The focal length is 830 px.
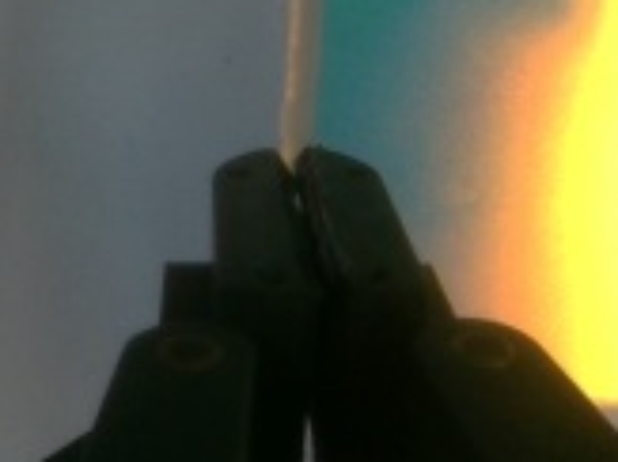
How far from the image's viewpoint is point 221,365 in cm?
6.4

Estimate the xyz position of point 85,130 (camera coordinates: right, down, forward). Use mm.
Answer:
(-45, -20, 162)

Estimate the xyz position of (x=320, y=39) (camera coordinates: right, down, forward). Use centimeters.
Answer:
(0.1, -2.2, 9.6)

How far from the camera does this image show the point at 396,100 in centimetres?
9.9

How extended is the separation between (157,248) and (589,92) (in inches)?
3.73

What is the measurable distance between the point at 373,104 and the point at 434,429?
45 mm

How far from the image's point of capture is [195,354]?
0.065m

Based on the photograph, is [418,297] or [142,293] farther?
[142,293]

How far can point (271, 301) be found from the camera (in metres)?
0.072

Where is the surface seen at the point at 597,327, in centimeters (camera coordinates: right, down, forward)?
(3.7, 1.2, 11.5)

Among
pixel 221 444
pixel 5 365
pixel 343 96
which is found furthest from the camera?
pixel 5 365

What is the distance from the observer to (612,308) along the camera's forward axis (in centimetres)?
11.4

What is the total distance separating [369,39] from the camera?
0.316 ft

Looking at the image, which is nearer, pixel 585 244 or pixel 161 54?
pixel 585 244

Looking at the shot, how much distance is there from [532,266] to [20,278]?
9.5cm

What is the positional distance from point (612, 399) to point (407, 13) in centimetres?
6.1

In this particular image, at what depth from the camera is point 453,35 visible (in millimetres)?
98

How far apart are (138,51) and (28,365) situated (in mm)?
67

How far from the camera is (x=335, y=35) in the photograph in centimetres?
9.6

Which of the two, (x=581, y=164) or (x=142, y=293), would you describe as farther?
(x=142, y=293)

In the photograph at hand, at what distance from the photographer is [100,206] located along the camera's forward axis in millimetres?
163

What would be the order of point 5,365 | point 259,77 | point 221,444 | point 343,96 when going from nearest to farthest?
point 221,444 → point 343,96 → point 5,365 → point 259,77
